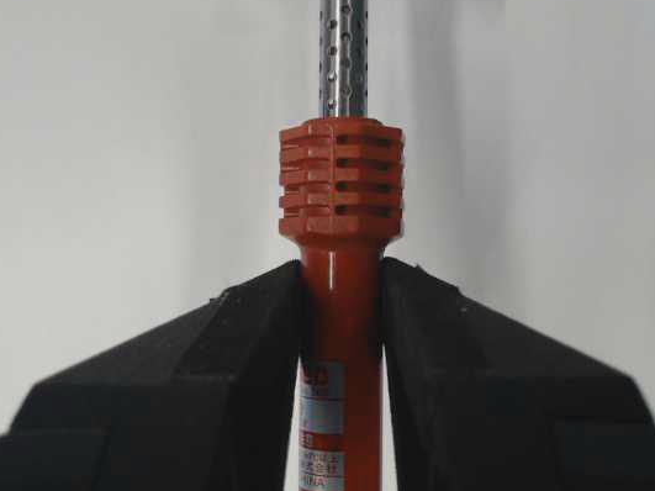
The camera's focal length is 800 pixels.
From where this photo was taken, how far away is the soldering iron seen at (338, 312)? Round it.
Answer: It's 15 cm away.
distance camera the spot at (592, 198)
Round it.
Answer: It's about 22 cm away.
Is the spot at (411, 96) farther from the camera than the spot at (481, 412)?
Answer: yes
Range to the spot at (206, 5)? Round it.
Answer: Looks like 20 cm.
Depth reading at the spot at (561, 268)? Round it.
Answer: The depth is 22 cm.
